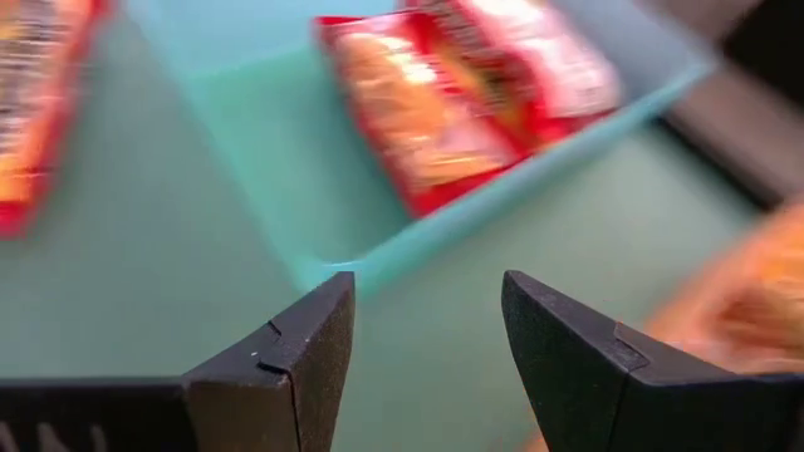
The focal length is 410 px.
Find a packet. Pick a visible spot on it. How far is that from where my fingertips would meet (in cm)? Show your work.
Where the fingertips would meet: pixel (440, 297), depth: about 10.9 cm
Packet: pixel (442, 146), depth: about 20.2 cm
Ahead = object depth - fingertip depth = 20.2 - 10.9 = 9.3 cm
Right of the fingertips: about 1.0 cm
Down from the fingertips: about -5.8 cm
Distance = sqrt(ahead^2 + right^2 + down^2) = sqrt(9.3^2 + 1.0^2 + (-5.8)^2) = 11.0 cm
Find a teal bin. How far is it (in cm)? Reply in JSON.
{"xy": [235, 48], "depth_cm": 26.3}
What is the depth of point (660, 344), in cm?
6.9
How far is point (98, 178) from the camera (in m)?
0.20
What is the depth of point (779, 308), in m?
0.18
